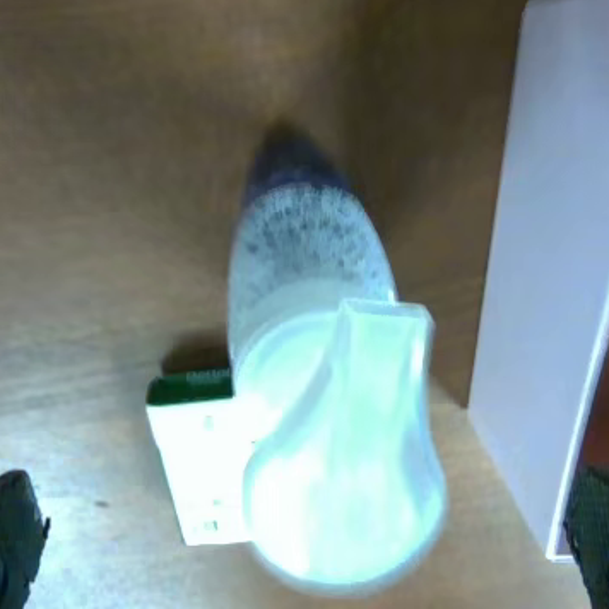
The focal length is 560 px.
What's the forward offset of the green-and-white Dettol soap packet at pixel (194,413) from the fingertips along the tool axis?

0.129 meters in the pointing direction.

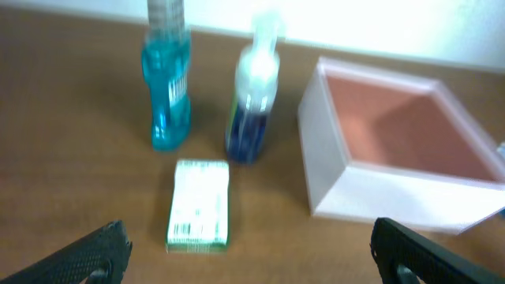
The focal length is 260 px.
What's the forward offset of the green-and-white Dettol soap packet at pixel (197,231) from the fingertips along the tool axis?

0.099 meters in the pointing direction.

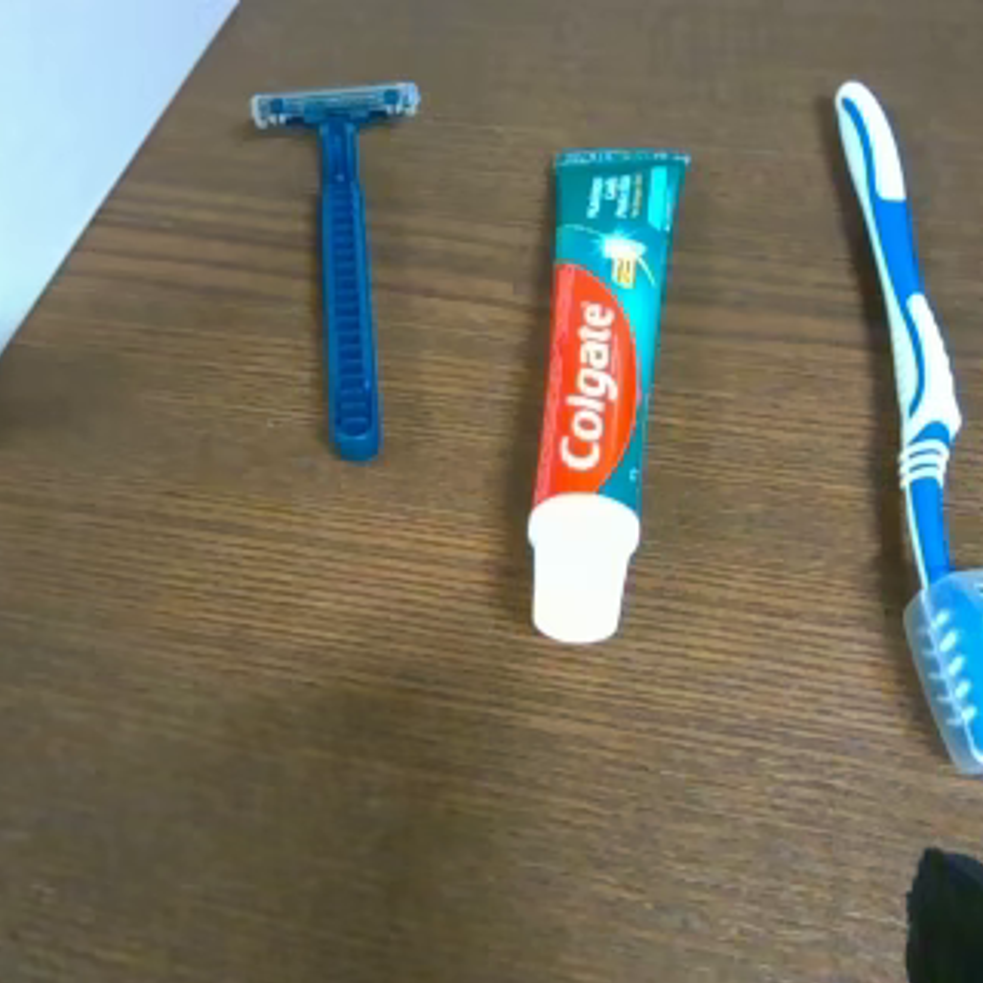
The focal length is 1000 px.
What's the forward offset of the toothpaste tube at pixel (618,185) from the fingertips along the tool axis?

0.194 meters in the pointing direction.

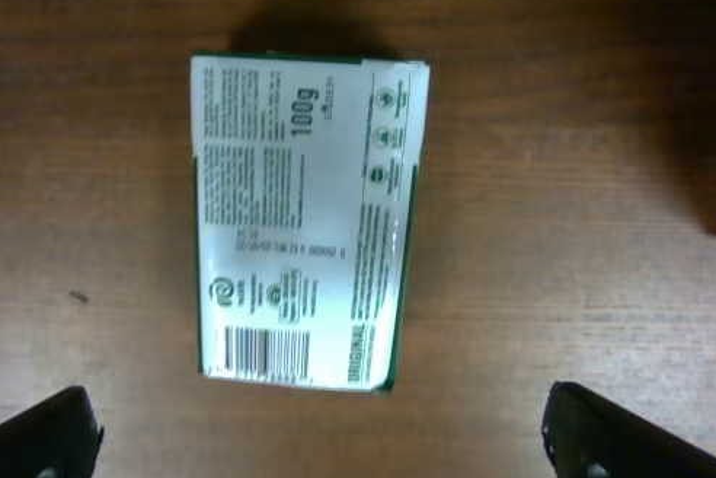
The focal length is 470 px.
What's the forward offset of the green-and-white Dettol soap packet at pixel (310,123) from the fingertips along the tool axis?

0.042 meters in the pointing direction.

